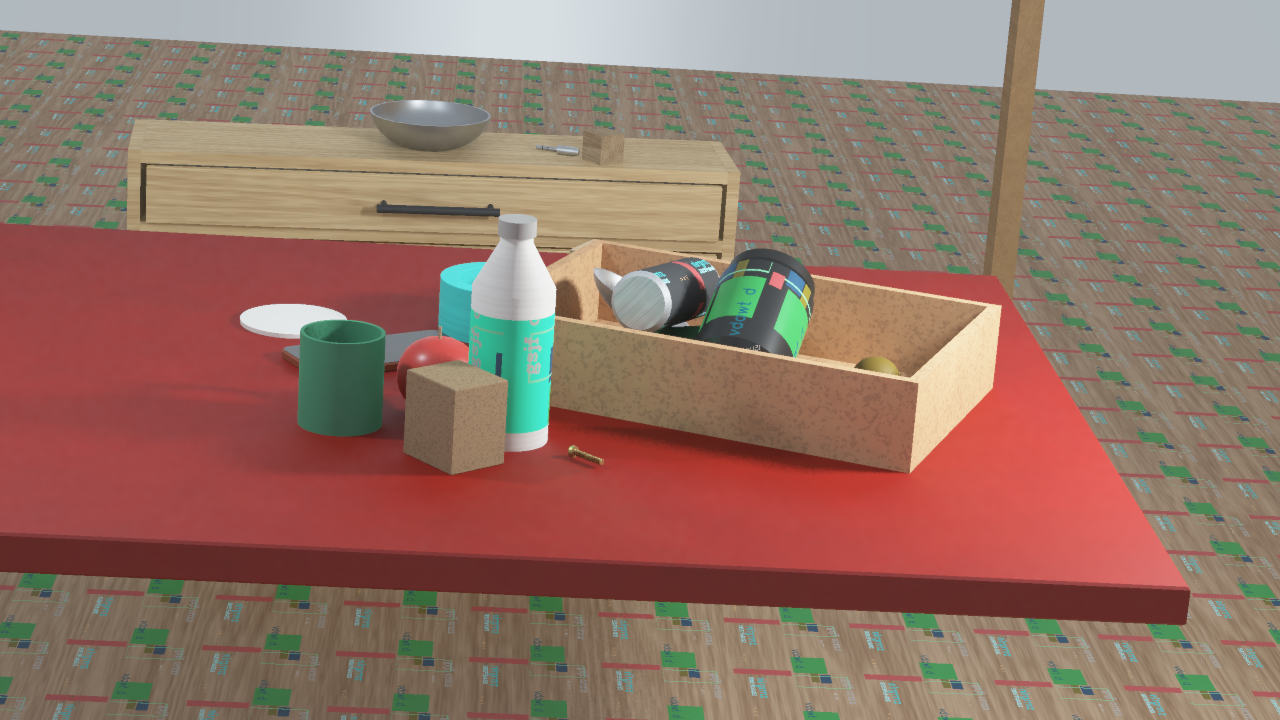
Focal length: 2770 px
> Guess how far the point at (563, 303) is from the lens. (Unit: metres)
2.45 m
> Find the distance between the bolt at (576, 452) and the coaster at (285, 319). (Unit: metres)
0.41 m
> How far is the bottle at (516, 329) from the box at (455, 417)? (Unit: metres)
0.09 m
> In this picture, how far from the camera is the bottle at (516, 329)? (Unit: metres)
2.15 m
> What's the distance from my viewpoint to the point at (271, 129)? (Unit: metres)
3.74 m
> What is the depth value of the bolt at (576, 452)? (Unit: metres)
2.17 m
